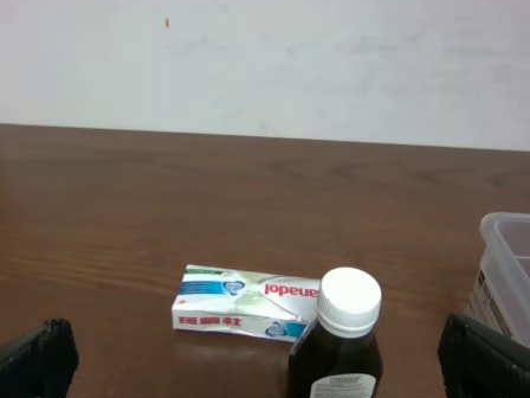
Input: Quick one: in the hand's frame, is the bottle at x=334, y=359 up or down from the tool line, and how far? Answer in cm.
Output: 8.4 down
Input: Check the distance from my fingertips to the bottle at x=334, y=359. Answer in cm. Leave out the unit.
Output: 11.6
